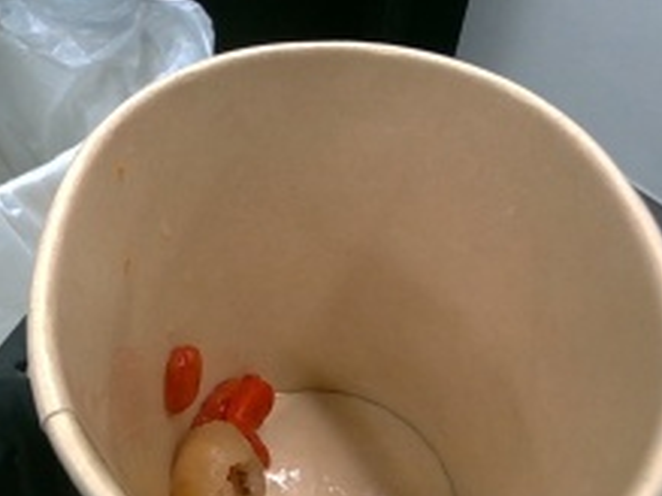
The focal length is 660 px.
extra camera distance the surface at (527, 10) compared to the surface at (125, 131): 62 in
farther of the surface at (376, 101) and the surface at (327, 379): the surface at (327, 379)
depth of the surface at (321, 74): 4 in
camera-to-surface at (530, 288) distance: 4 in
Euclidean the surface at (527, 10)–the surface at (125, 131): 68 in
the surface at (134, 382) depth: 4 in
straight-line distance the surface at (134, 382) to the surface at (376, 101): 2 in
